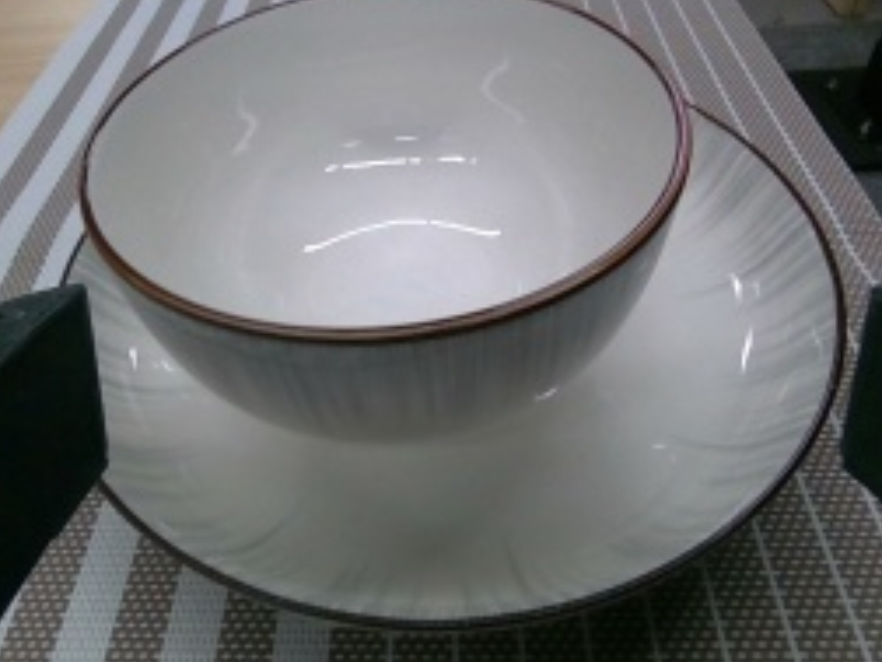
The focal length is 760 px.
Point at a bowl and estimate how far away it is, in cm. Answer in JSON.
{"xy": [320, 134], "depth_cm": 19.9}
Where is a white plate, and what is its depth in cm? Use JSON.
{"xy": [495, 527], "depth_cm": 15.8}
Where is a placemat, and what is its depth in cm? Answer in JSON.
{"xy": [820, 600], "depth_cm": 14.9}
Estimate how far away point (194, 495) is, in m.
0.160
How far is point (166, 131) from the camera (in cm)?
17.2
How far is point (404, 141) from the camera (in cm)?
20.3
